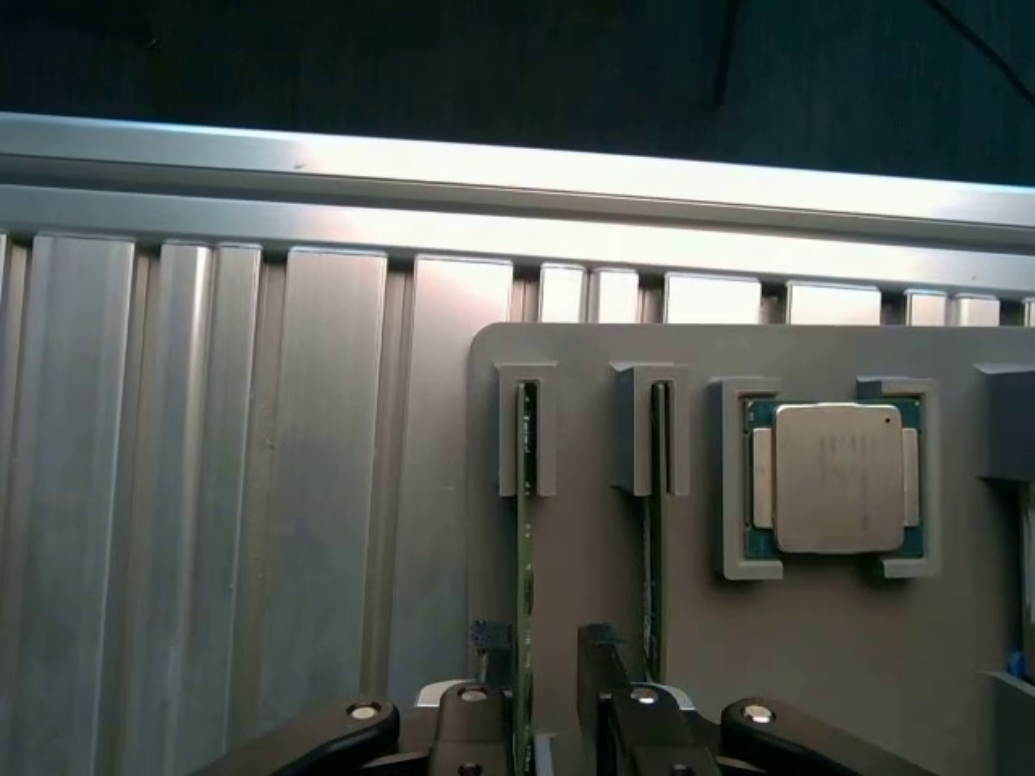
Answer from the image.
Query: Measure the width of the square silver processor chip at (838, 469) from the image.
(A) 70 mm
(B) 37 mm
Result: B
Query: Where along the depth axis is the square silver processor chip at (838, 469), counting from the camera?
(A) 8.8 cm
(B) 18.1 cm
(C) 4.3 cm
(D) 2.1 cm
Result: B
